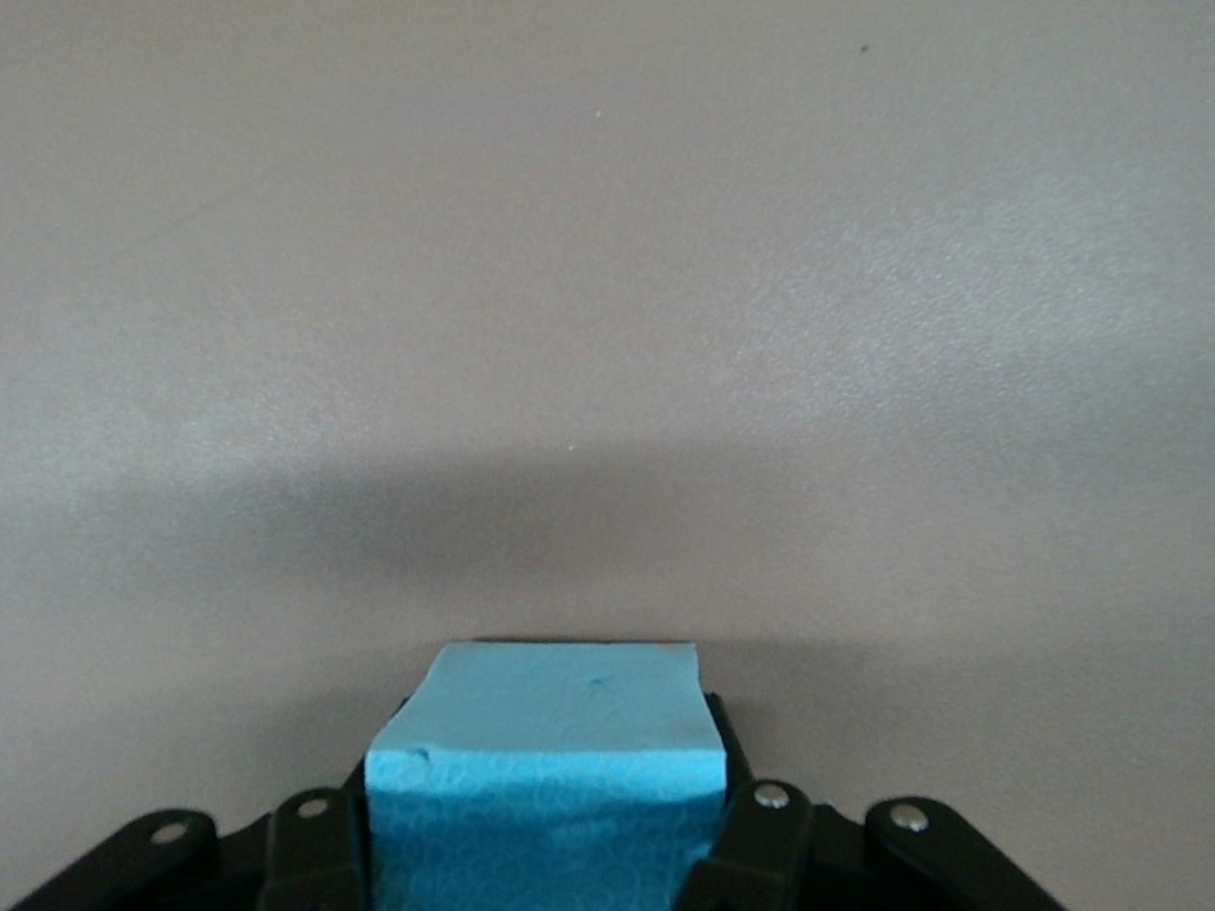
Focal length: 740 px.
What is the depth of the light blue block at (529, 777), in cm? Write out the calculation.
True size ≈ 5.6 cm
Edge pixels: (367, 777), (724, 777)
Apparent size = 724 − 367 = 357 px
Distance = focal length × true size ÷ apparent size = 740 × 5.6 ÷ 357 = 11.6 cm
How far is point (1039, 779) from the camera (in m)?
0.166
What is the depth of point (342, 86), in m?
0.172
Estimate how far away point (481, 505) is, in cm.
17.5
